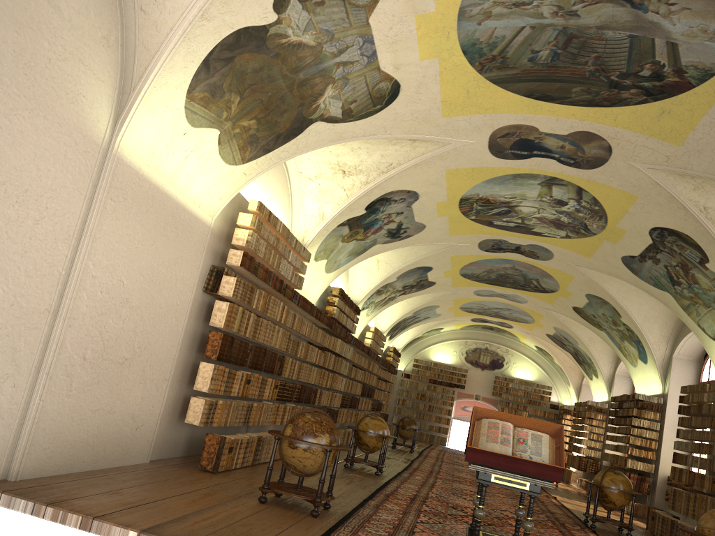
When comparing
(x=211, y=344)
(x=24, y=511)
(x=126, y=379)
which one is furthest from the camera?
(x=211, y=344)

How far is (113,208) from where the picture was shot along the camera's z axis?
7.91 metres

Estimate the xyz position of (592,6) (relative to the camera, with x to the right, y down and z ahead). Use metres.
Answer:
(3.18, -3.71, 8.38)

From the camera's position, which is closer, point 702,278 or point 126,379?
point 126,379

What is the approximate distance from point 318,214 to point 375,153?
2294 mm

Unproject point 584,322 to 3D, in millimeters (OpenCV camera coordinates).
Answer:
(9302, 1737, 25338)

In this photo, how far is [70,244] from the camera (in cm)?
737

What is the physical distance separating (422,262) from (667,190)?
406 inches

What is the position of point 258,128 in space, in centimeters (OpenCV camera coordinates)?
(-161, -245, 1002)

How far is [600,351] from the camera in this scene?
28.0m

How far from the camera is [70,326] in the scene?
24.6ft

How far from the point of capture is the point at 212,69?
27.1 ft

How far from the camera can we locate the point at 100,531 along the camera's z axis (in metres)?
6.20

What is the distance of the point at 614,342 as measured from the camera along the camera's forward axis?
78.6 ft

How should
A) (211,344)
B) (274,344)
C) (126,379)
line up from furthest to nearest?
1. (274,344)
2. (211,344)
3. (126,379)

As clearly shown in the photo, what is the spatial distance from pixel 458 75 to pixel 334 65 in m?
2.23

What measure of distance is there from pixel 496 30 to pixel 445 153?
14.1 feet

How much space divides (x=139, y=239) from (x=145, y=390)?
2456 millimetres

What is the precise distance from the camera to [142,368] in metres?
9.30

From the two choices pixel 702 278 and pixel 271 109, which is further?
pixel 702 278

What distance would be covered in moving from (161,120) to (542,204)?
1060 cm

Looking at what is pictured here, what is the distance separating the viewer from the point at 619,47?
9059 millimetres
